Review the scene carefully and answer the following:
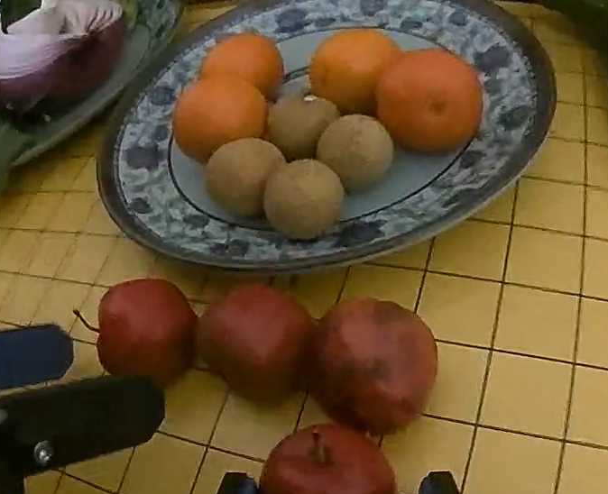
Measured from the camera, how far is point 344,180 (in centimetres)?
17.4

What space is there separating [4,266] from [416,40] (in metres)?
0.206

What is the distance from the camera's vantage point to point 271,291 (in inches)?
5.69

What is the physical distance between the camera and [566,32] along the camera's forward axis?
22.5 centimetres

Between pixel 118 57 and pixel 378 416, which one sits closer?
pixel 378 416

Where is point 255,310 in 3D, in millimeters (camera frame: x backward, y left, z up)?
(-139, 12, -16)

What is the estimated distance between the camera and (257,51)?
20.8 cm

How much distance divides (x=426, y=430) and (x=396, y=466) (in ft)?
0.041

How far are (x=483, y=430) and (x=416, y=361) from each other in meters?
0.030

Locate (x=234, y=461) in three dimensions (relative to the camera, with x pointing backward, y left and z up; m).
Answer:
(-0.143, 0.020, -0.058)

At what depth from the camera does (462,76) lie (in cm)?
16.6

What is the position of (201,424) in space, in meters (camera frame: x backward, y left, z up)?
(-0.153, 0.030, -0.050)

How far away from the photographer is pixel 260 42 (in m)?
0.211

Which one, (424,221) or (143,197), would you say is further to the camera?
(143,197)

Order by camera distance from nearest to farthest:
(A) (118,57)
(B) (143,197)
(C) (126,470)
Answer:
(C) (126,470), (B) (143,197), (A) (118,57)

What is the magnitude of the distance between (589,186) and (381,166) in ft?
0.235

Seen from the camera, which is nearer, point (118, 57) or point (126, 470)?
point (126, 470)

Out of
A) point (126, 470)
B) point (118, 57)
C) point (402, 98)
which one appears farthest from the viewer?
point (118, 57)

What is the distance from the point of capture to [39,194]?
24.7 centimetres

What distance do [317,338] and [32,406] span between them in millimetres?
69

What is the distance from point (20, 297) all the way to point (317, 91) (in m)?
0.142

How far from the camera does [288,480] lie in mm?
109

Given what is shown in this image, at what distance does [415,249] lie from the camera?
171 mm
